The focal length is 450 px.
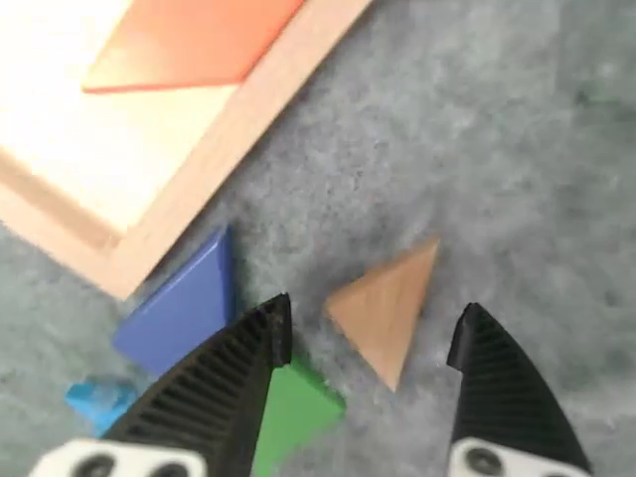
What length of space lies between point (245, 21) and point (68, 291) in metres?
0.087

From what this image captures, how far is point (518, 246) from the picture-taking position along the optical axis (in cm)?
11.8

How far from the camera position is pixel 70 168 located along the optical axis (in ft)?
0.356

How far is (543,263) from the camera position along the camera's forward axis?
12.0 centimetres

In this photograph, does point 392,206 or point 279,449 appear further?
point 279,449

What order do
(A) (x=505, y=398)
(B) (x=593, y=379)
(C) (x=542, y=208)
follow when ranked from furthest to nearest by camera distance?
(B) (x=593, y=379) → (C) (x=542, y=208) → (A) (x=505, y=398)

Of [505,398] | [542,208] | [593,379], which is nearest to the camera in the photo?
[505,398]

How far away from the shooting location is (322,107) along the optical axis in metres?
0.105

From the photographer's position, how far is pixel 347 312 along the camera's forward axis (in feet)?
0.384

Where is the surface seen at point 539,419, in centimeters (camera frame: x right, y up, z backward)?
(4.1, -3.3, -8.1)

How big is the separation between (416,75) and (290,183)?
1.51 inches

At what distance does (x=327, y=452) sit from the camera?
15.0 centimetres

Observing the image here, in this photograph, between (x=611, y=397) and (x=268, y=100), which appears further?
(x=611, y=397)

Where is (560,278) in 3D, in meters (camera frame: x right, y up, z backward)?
(0.066, -0.012, -0.121)

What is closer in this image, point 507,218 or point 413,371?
point 507,218

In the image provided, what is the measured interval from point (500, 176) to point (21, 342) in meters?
0.141

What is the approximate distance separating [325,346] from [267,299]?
0.075 feet

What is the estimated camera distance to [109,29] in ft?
0.315

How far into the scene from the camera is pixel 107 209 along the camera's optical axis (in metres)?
0.113

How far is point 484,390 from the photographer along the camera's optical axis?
8.9 cm

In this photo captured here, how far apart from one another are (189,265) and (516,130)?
0.279ft

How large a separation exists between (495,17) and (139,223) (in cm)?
9.1

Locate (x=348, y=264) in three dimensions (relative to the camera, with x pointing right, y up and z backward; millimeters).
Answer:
(10, -9, -121)
